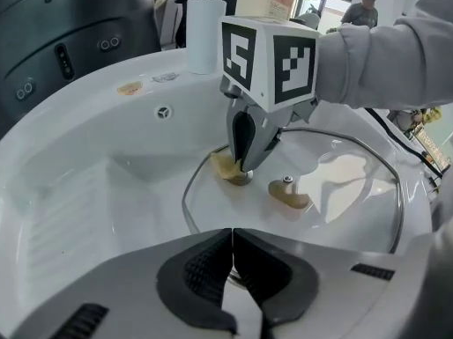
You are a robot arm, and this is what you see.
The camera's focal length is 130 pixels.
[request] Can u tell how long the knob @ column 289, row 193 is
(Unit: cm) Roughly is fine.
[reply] 6 cm
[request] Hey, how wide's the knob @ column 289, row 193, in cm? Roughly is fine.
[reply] 4 cm
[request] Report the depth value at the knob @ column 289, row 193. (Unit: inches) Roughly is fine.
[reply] 8 in
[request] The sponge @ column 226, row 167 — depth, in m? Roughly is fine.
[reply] 0.22 m
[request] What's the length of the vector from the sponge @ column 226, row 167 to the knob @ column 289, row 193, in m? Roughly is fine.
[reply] 0.11 m
